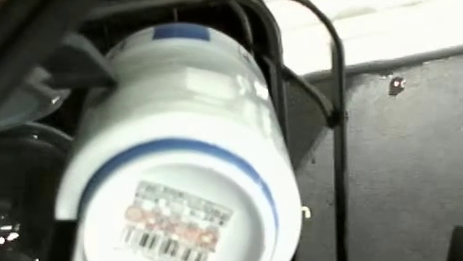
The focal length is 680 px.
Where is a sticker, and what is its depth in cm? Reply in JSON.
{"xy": [173, 224], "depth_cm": 18.9}
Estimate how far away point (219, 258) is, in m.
0.192
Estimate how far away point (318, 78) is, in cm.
31.8
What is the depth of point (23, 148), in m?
0.276
